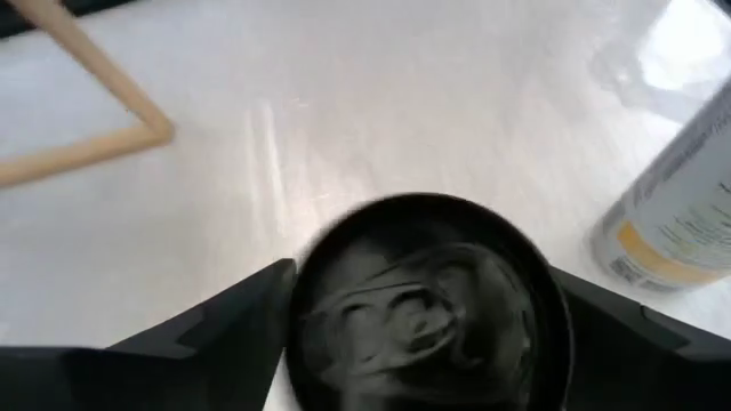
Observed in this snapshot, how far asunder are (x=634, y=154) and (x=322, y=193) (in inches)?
8.48

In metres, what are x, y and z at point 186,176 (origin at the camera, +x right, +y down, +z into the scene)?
(-0.147, -0.027, 0.297)

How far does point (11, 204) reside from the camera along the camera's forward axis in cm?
31.2

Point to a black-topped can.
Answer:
(428, 308)

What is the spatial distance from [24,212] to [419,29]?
37.4 centimetres

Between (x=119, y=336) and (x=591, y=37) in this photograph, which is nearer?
(x=119, y=336)

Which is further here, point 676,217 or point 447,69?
point 447,69

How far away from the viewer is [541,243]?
0.752ft

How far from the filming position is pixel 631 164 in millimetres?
244

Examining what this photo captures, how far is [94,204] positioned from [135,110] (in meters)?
0.09

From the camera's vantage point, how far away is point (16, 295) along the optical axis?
0.886 feet

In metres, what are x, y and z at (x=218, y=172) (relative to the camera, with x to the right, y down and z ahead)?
(-0.119, -0.029, 0.294)

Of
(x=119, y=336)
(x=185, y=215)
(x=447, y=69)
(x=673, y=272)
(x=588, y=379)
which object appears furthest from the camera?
(x=447, y=69)

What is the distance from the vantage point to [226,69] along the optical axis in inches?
13.79

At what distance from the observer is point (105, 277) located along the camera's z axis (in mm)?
265

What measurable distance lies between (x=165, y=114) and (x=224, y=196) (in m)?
0.12

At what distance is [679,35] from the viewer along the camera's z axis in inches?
11.28

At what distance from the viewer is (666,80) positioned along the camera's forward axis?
27.0 centimetres
